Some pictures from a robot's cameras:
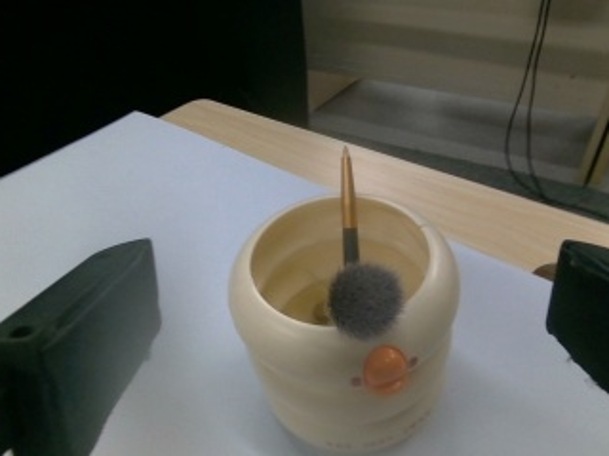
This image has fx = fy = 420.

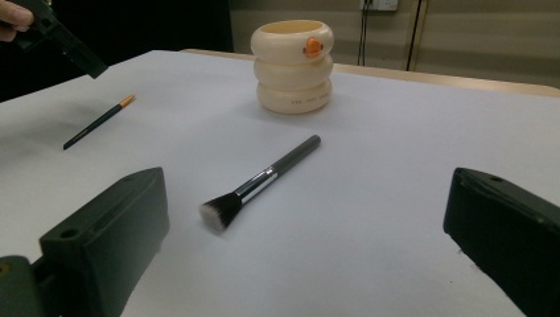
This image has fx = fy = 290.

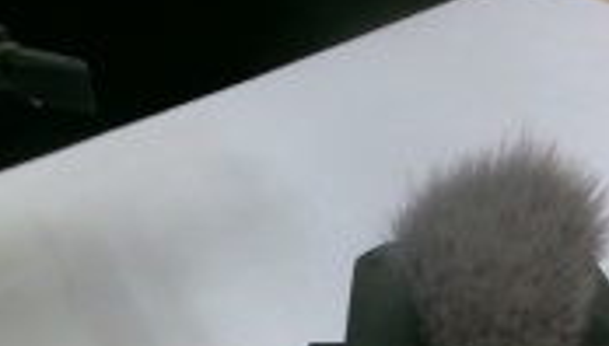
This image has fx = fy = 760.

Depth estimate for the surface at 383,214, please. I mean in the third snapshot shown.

The camera is 41.2 cm from the surface at 383,214.

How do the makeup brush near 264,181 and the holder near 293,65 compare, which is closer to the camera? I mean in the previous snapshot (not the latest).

The makeup brush, by the look of it.

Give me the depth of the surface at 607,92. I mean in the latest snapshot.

45.6 cm or so.

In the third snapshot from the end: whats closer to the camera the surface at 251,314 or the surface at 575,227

The surface at 251,314 is the nearer one.

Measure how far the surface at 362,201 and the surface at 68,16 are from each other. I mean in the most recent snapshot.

Estimated: 67.5 cm.

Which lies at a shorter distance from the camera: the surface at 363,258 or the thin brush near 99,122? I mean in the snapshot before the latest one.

Should be the surface at 363,258.

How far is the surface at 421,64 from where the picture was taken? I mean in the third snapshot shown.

The surface at 421,64 sits about 55.6 cm away.

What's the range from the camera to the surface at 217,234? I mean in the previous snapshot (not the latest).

22.0 cm.

